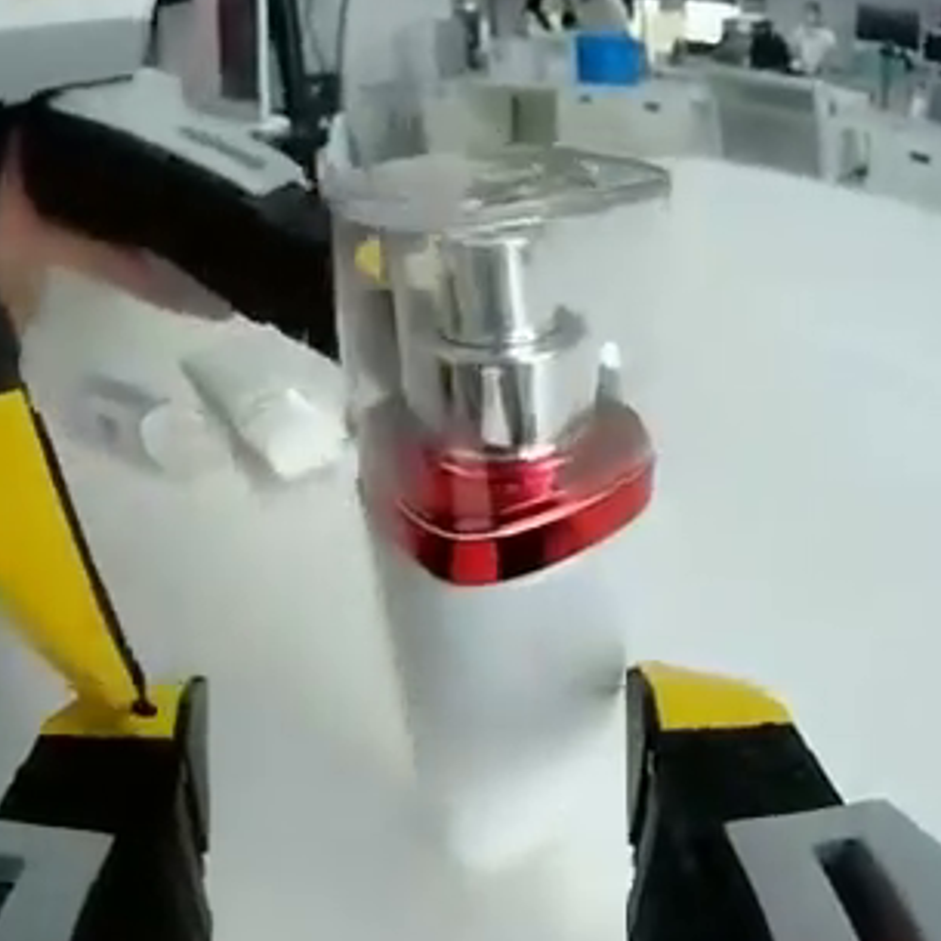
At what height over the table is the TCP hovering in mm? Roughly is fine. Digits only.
69
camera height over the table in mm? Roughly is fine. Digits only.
179
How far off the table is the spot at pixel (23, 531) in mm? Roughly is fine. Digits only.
126
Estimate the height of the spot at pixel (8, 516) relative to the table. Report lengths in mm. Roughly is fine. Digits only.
129
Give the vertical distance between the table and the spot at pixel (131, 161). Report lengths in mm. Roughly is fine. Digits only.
169
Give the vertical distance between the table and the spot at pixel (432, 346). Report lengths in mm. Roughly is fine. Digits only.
146
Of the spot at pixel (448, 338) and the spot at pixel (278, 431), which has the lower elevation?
spot at pixel (278, 431)
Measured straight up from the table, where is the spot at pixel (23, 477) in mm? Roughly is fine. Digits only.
132
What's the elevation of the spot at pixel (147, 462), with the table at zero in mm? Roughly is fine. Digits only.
0
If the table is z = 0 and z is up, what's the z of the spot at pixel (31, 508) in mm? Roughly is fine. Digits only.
128
